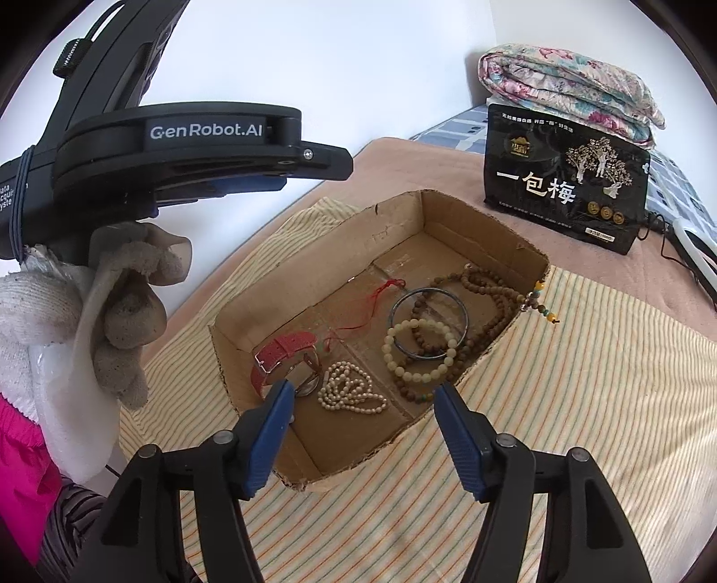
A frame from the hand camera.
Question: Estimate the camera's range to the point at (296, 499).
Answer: Its depth is about 0.179 m.

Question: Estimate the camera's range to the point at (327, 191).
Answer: Its depth is about 0.441 m.

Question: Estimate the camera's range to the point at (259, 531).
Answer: Its depth is about 0.163 m.

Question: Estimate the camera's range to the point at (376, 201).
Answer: Its depth is about 0.394 m.

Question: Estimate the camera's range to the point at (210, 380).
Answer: Its depth is about 0.262 m.

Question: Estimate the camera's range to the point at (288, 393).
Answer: Its depth is about 0.110 m.

